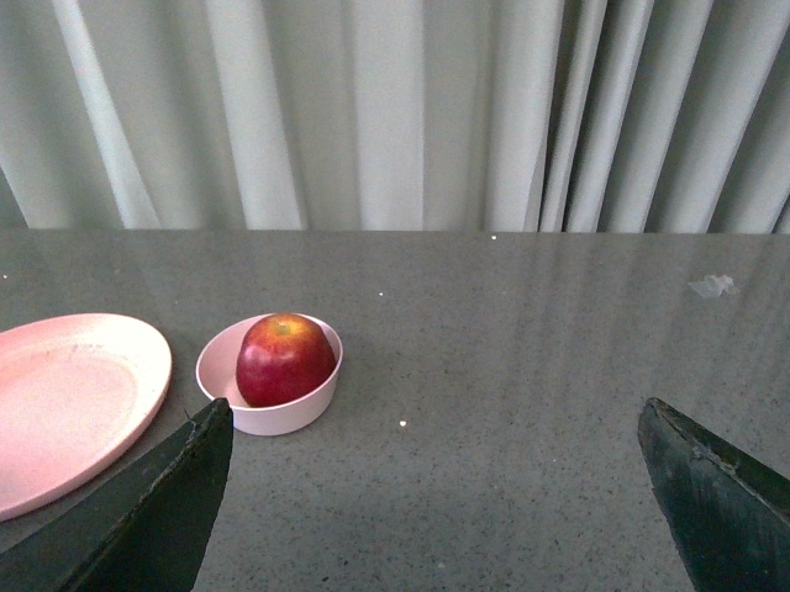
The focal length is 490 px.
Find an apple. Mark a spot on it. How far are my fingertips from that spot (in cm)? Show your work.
Where the fingertips would meet: pixel (434, 412), depth ≈ 10.0 cm
Apple: pixel (286, 360), depth ≈ 37.8 cm
Ahead = object depth − fingertip depth = 37.8 − 10.0 = 27.8 cm
Right of the fingertips ≈ -9.1 cm
Down from the fingertips ≈ 2.3 cm
Straight-line distance = √(ahead² + right² + down²) = √(27.8² + (-9.1)² + 2.3²) = 29.3 cm
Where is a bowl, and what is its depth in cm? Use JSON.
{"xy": [215, 370], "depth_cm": 41.6}
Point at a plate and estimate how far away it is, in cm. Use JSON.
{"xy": [83, 376], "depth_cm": 45.2}
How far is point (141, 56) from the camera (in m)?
0.605
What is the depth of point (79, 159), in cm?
71.5
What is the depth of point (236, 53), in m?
0.596
